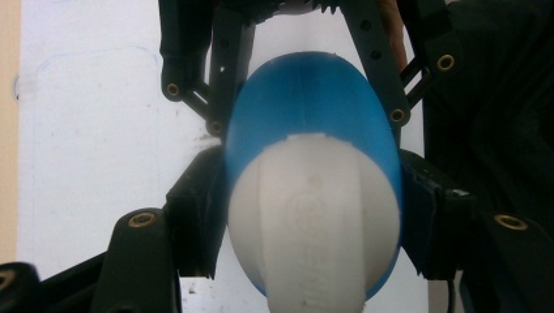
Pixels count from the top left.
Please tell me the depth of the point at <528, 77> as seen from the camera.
Around 35.6 centimetres.
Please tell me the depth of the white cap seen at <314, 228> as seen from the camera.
Around 4.4 centimetres.
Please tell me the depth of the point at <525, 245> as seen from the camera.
Around 5.6 centimetres.
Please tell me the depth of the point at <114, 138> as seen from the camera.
Around 35.1 centimetres.
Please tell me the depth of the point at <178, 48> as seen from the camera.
Around 10.3 centimetres.
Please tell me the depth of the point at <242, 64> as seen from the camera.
Around 10.9 centimetres.
